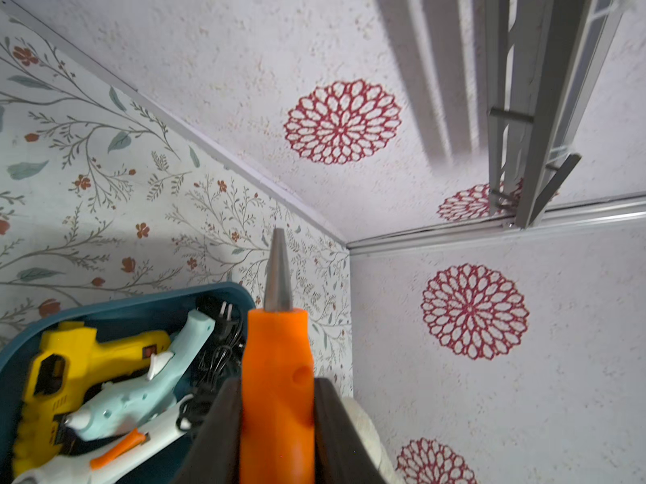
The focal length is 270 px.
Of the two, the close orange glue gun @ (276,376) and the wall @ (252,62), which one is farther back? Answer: the wall
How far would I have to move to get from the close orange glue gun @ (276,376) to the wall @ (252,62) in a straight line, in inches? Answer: 12.9 inches
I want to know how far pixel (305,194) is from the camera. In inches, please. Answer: 22.9 inches
